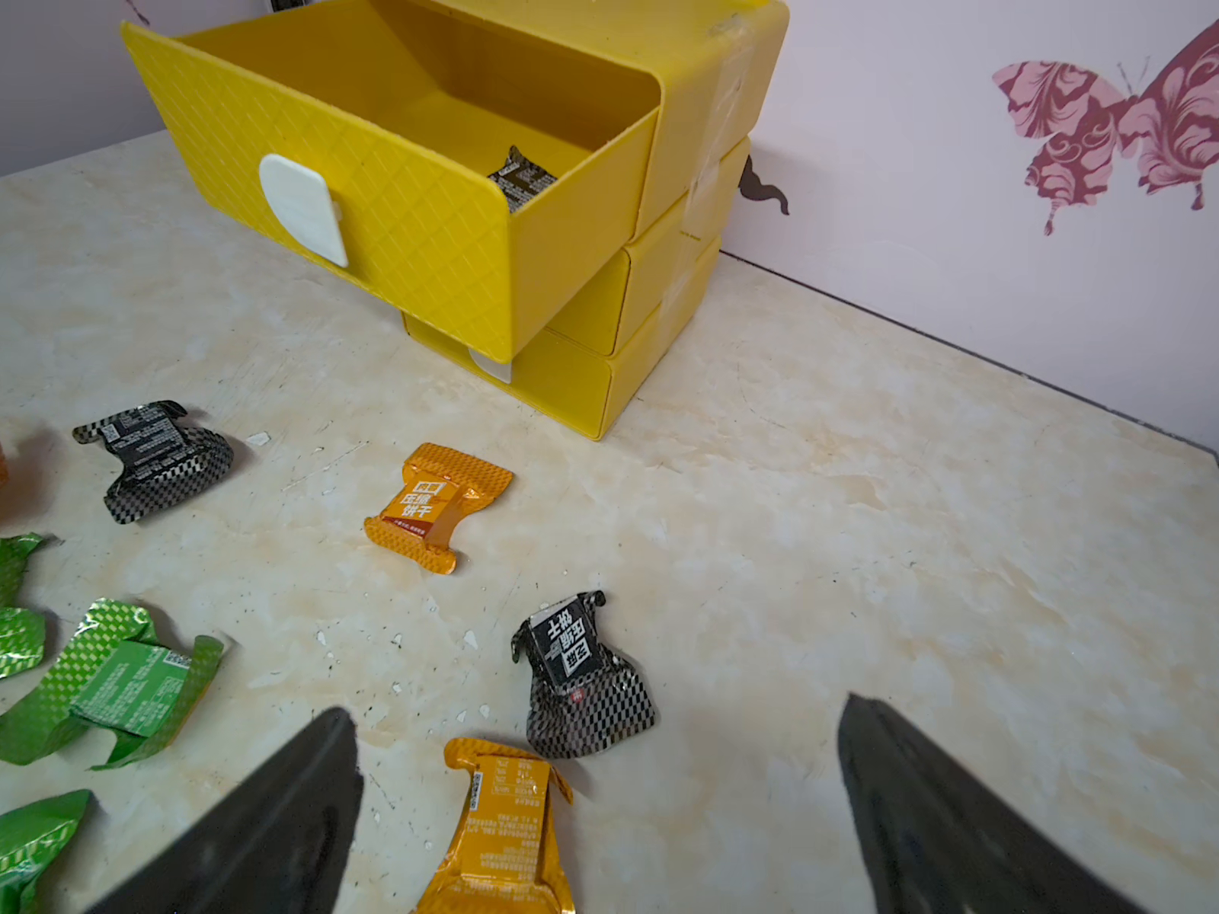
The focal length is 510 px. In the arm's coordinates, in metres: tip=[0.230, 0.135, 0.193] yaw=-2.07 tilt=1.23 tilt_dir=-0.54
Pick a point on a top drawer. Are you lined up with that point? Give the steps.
Top drawer: at (394, 93)
Where the gripper would land if lowered straight down: (557, 861)
Error right in the picture ≈ -0.132 m
Error up in the picture ≈ 0.323 m
Picture right, in the arm's axes = (cos(yaw), sin(yaw)) = (cos(-2.07), sin(-2.07)) = (-0.479, -0.878)
Picture up, in the arm's axes = (-sin(yaw), cos(yaw)) = (0.878, -0.479)
Move = error right × picture right + error up × picture up = -0.132 × (-0.479, -0.878) + 0.323 × (0.878, -0.479) = (0.347, -0.039) m
New position = tip + move = (0.230, 0.135) + (0.347, -0.039) = (0.577, 0.096) m
Length of the move = √(0.347² + (-0.039)²) = 0.349 m
Lined up (within 0.02 m)? 0.349 ≥ 0.02, so no
